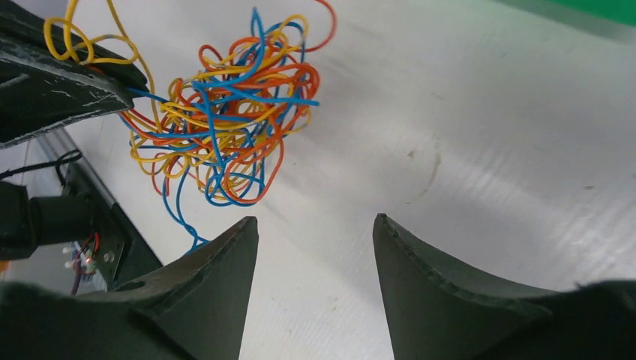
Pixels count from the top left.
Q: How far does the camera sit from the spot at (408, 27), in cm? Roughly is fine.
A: 20 cm
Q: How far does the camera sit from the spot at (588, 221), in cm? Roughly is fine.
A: 15 cm
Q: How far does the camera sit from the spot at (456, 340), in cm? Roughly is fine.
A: 6 cm
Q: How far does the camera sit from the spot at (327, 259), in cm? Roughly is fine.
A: 23 cm
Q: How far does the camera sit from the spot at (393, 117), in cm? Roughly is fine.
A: 20 cm
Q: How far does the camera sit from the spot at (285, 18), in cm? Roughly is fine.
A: 25 cm
